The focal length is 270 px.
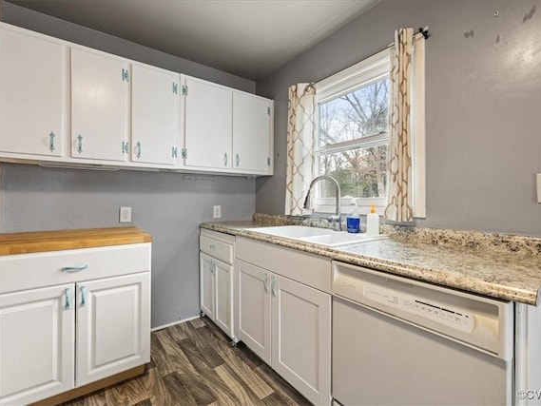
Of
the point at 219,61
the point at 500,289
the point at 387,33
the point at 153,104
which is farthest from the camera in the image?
the point at 219,61

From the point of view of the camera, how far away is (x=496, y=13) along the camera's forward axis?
118 cm

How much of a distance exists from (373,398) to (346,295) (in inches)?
15.8

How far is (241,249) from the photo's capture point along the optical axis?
6.09 ft

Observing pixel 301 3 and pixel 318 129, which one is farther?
pixel 318 129

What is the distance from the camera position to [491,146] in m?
1.20

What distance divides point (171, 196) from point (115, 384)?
1.36 meters

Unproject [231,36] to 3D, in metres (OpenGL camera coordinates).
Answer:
(-0.30, 1.28, -2.06)

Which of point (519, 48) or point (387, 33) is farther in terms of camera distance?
point (387, 33)

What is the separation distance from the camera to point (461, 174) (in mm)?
1304

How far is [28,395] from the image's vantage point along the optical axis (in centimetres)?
133

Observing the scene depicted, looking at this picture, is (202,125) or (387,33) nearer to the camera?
(387,33)

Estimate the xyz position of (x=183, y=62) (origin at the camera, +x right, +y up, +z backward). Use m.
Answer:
(-0.79, 1.27, -2.42)

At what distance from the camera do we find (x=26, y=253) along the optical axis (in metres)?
1.32

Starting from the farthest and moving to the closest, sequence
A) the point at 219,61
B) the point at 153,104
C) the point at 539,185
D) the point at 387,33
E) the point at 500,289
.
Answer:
the point at 219,61 → the point at 153,104 → the point at 387,33 → the point at 539,185 → the point at 500,289

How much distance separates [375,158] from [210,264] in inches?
60.7

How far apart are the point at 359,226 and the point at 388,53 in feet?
3.51

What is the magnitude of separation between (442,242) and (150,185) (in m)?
2.09

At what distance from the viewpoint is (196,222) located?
8.10 ft

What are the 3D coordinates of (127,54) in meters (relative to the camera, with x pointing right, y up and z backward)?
(-1.14, 1.19, -2.15)

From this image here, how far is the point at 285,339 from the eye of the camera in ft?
4.89

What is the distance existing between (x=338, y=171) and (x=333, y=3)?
110 centimetres

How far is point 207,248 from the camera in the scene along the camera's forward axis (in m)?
2.32
